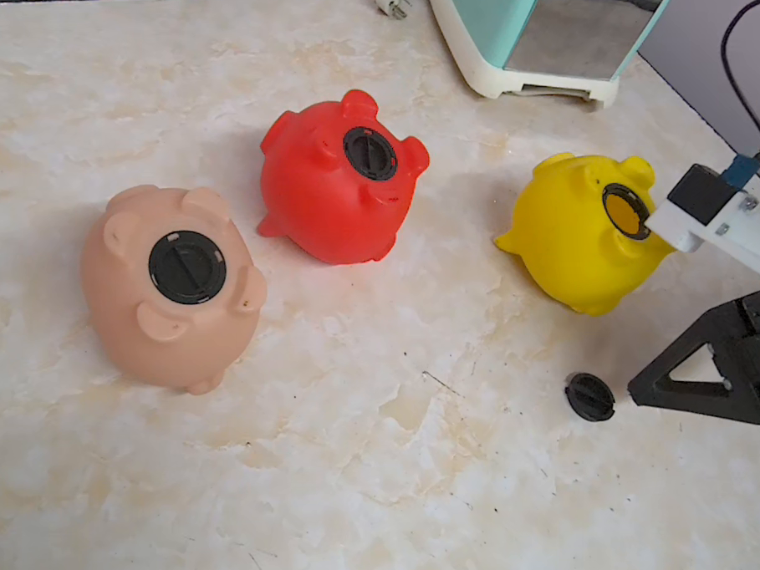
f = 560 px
Q1. Where should a highlight box go to cover the peach-pink piggy bank at (129,320), right or left?
1) right
2) left
A1. 2

Q2. To drag a cursor across this photo from the red piggy bank at (313,207) to the peach-pink piggy bank at (129,320), which way would you move the mouse, right or left?
1) left
2) right
A2. 1

Q3. Working rightmost-first in the camera view, which should be grasped before the other, the yellow piggy bank at (564,241) or the red piggy bank at (313,207)?
1) the red piggy bank
2) the yellow piggy bank
A3. 2

